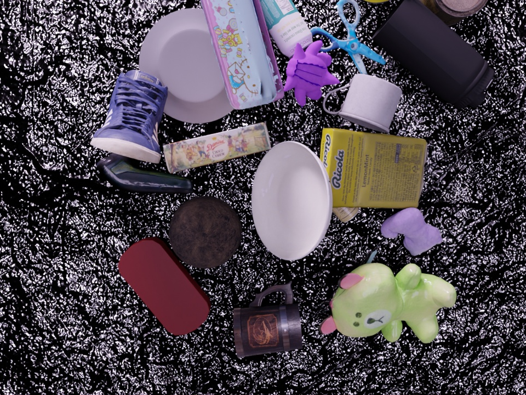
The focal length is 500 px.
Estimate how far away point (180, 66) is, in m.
0.794
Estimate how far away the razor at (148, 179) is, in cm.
80.8
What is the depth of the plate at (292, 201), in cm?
78.0
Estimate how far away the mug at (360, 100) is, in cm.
78.6
